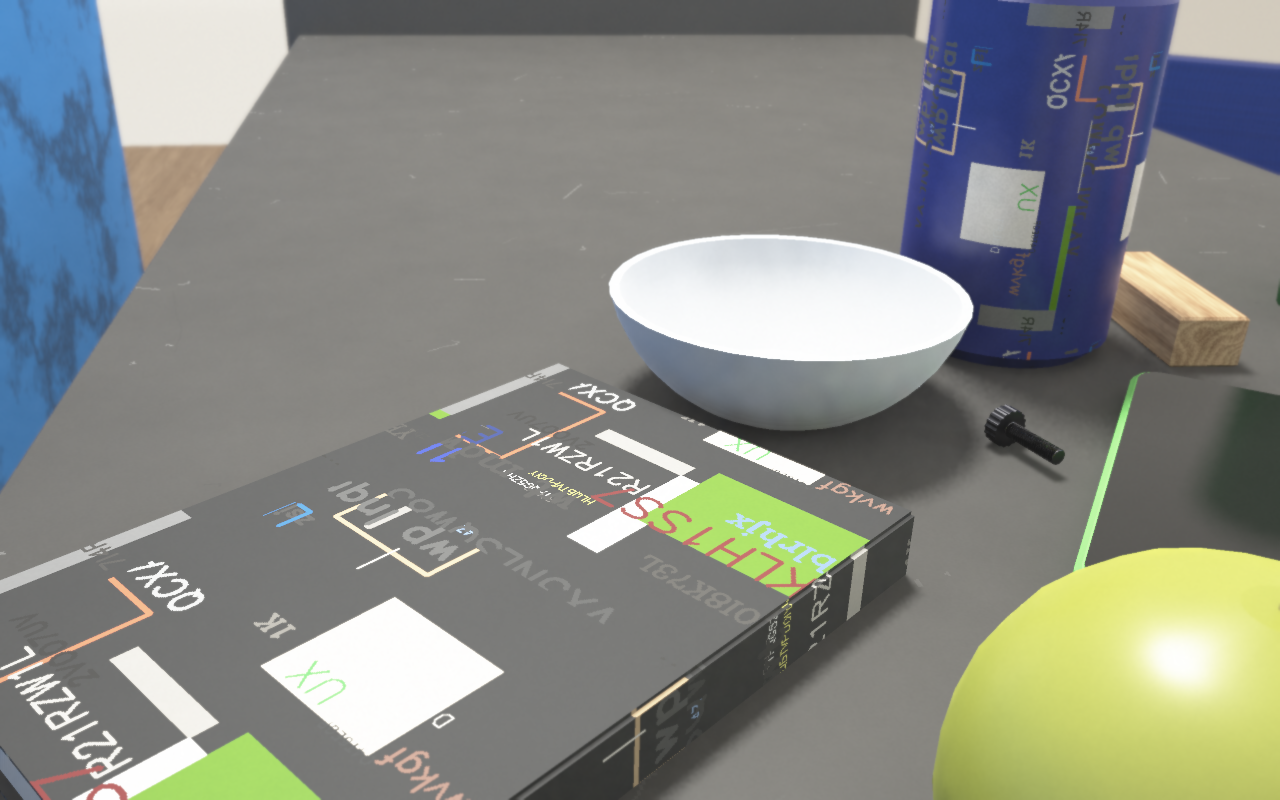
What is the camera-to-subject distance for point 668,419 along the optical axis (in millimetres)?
311

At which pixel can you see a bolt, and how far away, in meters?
[1013, 431], 0.334 meters

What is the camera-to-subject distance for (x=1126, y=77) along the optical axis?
1.140 feet

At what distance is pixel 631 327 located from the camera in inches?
13.05

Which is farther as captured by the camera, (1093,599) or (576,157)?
(576,157)

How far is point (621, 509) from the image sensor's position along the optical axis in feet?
0.88

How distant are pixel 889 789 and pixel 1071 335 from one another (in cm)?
22.0

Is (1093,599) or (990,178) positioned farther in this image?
(990,178)

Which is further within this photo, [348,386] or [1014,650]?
[348,386]

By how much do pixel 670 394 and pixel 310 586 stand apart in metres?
0.16

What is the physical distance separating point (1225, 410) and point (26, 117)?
2.728 feet

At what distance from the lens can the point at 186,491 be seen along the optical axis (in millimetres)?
305

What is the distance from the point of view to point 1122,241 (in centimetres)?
38.0

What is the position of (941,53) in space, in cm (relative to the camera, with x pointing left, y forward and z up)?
(-9.8, 36.9, 11.3)

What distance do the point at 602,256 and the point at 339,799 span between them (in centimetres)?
33.6

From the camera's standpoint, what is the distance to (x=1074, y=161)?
356mm

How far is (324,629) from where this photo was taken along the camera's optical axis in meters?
0.22

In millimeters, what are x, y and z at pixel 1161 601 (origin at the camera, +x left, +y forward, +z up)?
(-69, 149, -26)
